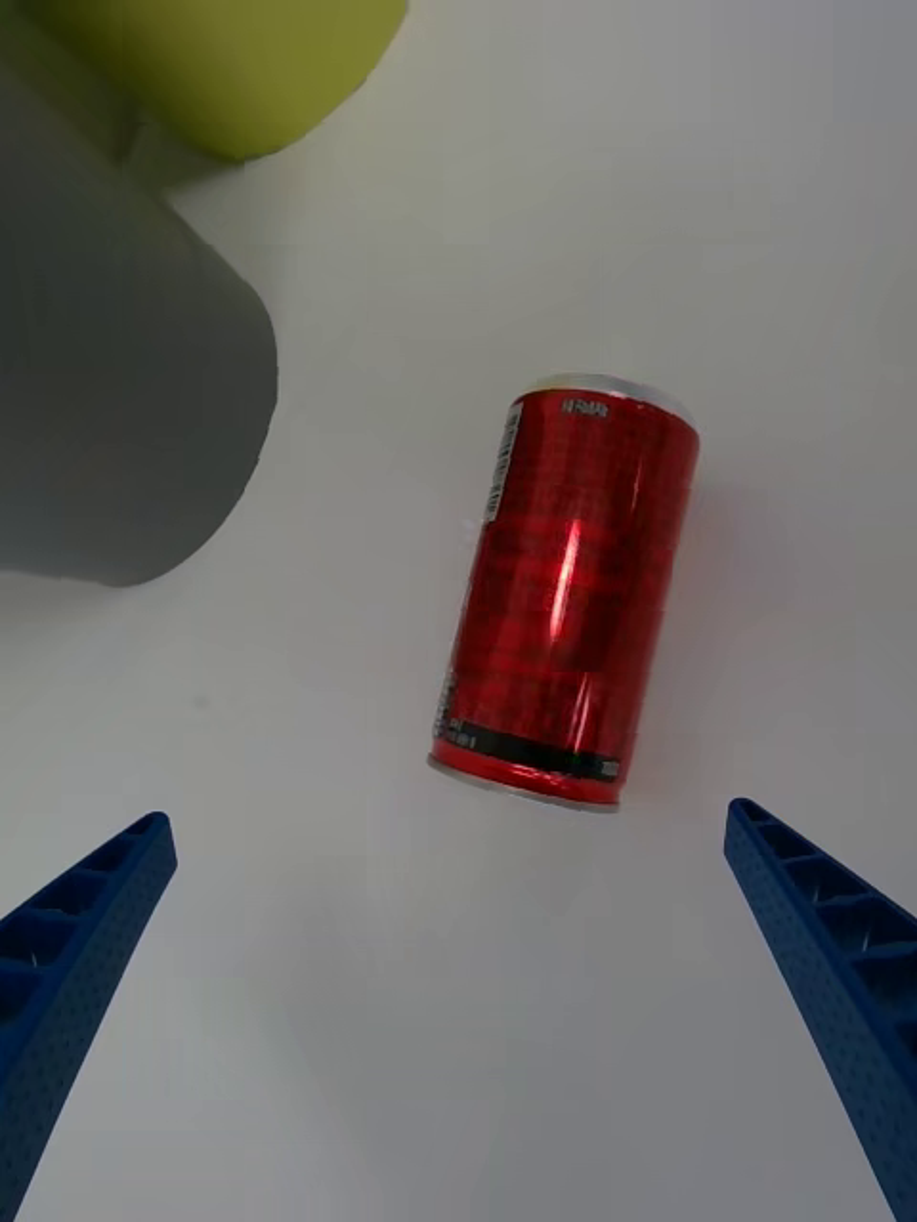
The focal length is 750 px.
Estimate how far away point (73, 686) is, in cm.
34.2
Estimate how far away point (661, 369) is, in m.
0.225
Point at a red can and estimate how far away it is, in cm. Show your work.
Location: (562, 617)
Edge pixels: (521, 790), (618, 381)
Size in the image = sqrt((618 - 521)^2 + (790 - 381)^2) = 420 px
True size ≈ 10.0 cm
Distance = focal length * true size / size in the image = 750 * 10.0 / 420 = 17.9 cm
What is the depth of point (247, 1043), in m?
0.257
